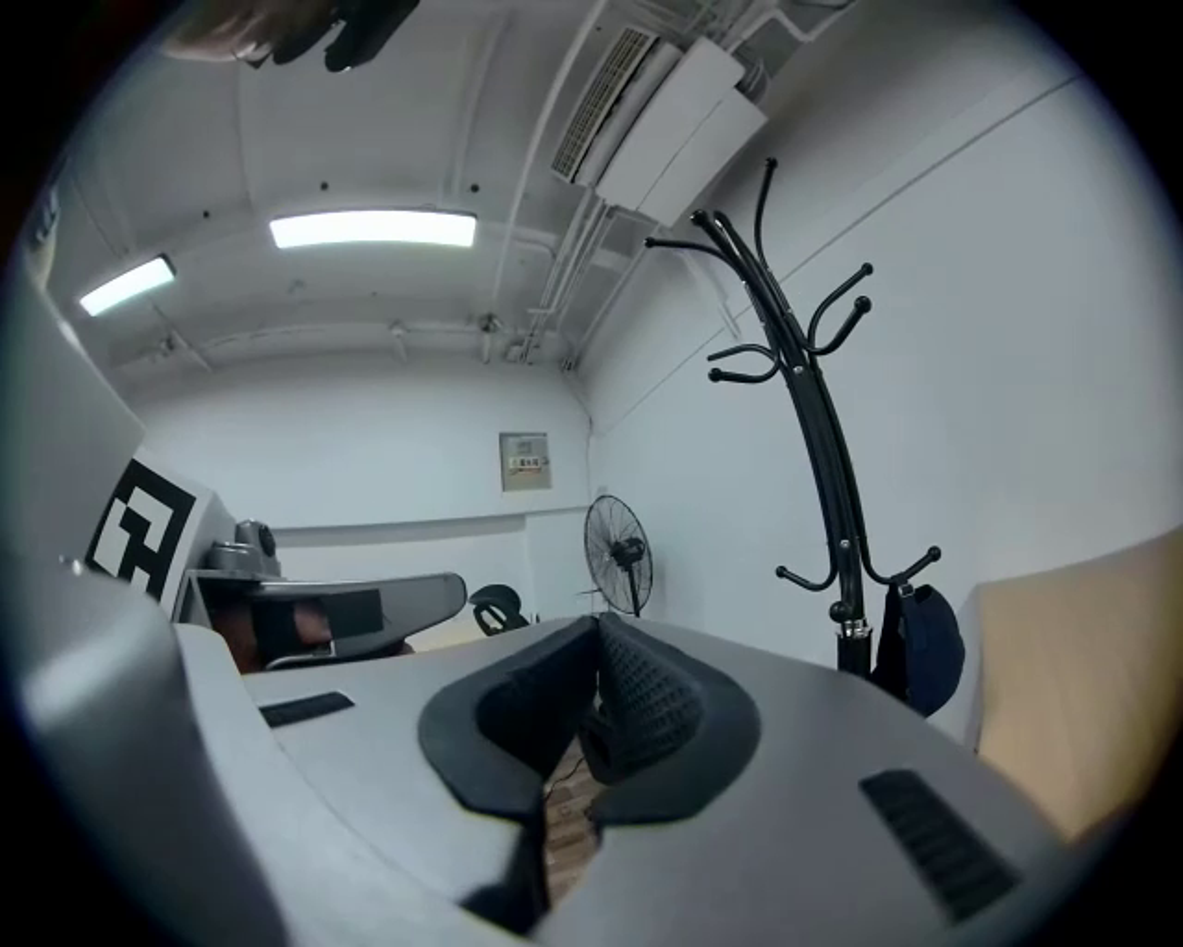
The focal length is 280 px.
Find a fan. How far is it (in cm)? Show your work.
Position in the image: (614, 541)
Opposite edges: (589, 562), (649, 550)
Apparent size = sqrt((649 - 589)**2 + (562 - 550)**2) = 61 px
Physical size ~ 43.7 cm
Depth = focal length * physical size / apparent size = 280 * 43.7 / 61 = 200.6 cm
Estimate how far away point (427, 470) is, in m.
2.235
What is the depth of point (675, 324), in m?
1.772
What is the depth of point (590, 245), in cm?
177.5
